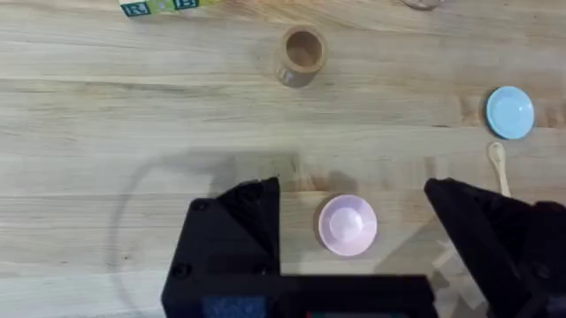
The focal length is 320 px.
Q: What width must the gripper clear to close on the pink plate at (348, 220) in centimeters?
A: 8
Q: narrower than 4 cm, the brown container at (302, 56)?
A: No.
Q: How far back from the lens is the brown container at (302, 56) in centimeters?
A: 42
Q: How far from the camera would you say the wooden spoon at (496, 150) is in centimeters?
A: 48
